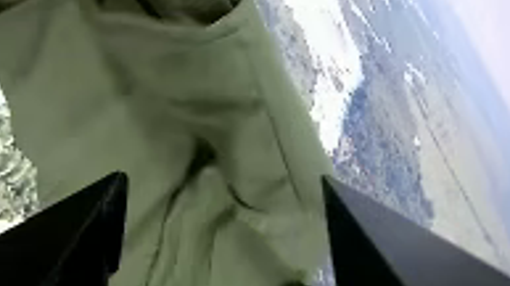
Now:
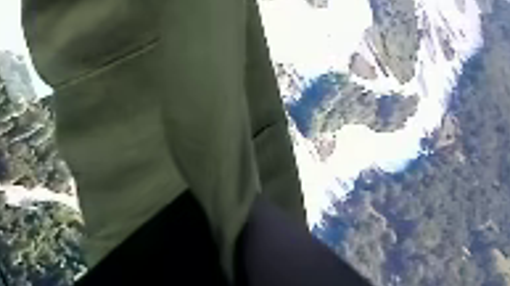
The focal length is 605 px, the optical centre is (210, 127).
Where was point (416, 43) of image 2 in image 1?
[313, 80]
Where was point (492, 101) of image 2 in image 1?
[376, 123]
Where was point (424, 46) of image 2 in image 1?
[320, 82]
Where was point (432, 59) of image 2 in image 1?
[326, 92]
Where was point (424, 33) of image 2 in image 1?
[318, 71]
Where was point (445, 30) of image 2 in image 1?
[334, 68]
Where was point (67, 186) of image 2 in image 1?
hidden
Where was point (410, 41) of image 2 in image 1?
[309, 78]
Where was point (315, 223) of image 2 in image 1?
hidden
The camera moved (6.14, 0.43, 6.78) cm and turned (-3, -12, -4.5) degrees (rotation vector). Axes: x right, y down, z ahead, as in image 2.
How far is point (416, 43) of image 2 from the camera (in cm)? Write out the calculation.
Same point in image 1: (313, 80)
Lens distortion: small
Corrected for the turn = (313, 80) rotated by (3, 12, 4.5) degrees = (456, 58)
Disparity in x = 456 - 416 = 40 px
Pixels from centre = 456 - 210 = 246 px
Depth = (focal length * move right - pixels from centre * move ahead) / disparity = (605 * 6.14 - 246 * 6.78) / 40 = (3714.7 - 1667.88) / 40 = 2046.82 / 40 = 51.2 cm
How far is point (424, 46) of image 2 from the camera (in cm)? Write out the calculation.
Same point in image 1: (320, 82)
Lens distortion: small
Corrected for the turn = (320, 82) rotated by (3, 12, 4.5) degrees = (464, 61)
Disparity in x = 464 - 424 = 40 px
Pixels from centre = 464 - 210 = 254 px
Depth = (focal length * move right - pixels from centre * move ahead) / disparity = (605 * 6.14 - 254 * 6.78) / 40 = (3714.7 - 1722.12) / 40 = 1992.58 / 40 = 49.8 cm
